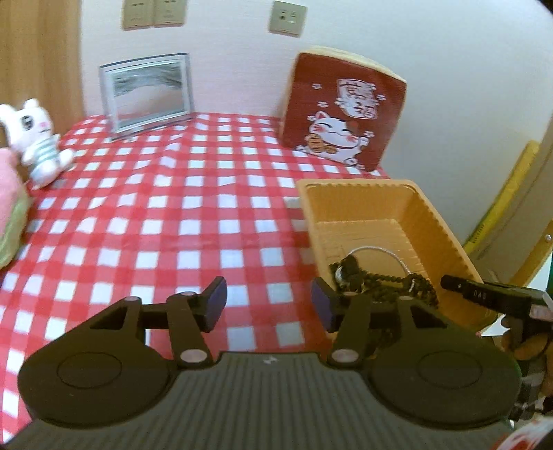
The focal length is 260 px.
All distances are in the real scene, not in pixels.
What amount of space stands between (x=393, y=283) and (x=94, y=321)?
12.82 inches

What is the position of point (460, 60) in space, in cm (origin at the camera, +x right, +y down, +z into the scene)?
(65.5, -54.3, 56.8)

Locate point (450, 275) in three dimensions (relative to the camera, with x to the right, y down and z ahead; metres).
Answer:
(0.249, 0.077, 0.284)

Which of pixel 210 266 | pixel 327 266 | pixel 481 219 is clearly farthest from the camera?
pixel 481 219

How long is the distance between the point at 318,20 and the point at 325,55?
214mm

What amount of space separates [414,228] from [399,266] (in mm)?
78

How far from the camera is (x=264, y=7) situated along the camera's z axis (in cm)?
47.1

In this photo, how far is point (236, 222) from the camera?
37.1 centimetres

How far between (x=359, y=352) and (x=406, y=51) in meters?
0.83

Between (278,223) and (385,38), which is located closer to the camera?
(278,223)

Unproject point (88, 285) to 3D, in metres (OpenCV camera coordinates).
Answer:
(-0.219, 0.080, 0.248)

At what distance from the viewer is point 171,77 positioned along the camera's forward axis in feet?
1.66

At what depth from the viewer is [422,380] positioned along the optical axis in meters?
0.04

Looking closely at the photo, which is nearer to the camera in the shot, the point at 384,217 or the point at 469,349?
the point at 469,349

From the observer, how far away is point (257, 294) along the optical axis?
291mm

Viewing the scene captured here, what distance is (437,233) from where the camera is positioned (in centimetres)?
32.3

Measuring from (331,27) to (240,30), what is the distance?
23.5cm

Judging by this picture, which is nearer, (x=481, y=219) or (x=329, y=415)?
(x=329, y=415)

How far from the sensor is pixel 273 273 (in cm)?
31.8

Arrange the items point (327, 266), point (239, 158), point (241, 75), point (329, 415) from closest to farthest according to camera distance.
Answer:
point (329, 415)
point (327, 266)
point (239, 158)
point (241, 75)

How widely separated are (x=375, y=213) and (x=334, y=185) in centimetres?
8.9

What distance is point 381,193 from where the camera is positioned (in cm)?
36.8

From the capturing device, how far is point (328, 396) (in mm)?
45
